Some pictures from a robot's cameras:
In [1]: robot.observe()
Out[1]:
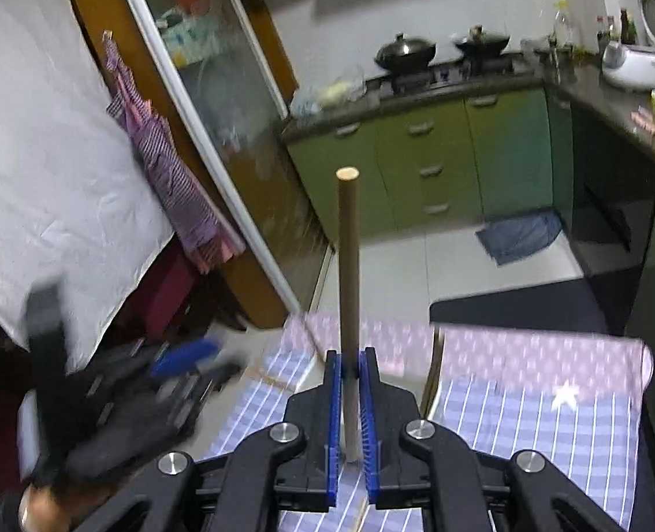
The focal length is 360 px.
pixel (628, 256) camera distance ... 2.7 ft
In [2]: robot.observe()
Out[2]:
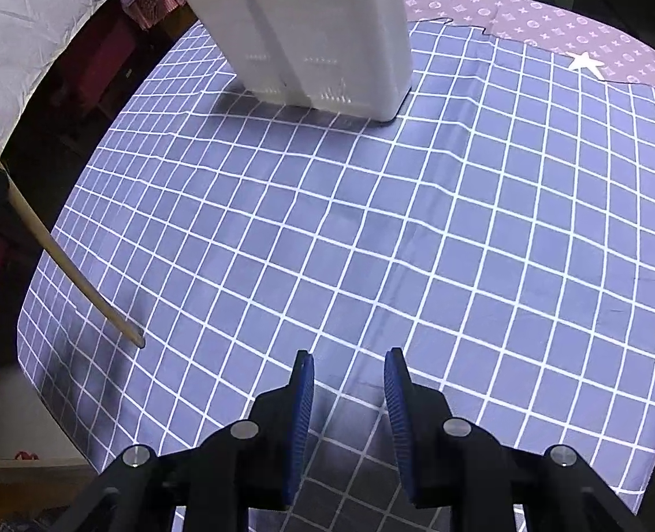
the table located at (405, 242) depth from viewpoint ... 0.7 ft
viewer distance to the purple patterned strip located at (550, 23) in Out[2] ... 0.8 ft
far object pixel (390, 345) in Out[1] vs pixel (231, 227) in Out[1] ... pixel (231, 227) in Out[1]
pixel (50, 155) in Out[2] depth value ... 4.0 ft
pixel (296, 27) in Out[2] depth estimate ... 0.6 ft
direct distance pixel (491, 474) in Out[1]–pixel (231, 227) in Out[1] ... 4.5 ft
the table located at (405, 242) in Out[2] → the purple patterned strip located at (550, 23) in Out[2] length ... 0.9 ft
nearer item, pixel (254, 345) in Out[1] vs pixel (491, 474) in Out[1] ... pixel (491, 474) in Out[1]
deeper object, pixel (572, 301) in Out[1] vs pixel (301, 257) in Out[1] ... pixel (301, 257) in Out[1]
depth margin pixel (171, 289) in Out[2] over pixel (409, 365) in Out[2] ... 0.2 ft
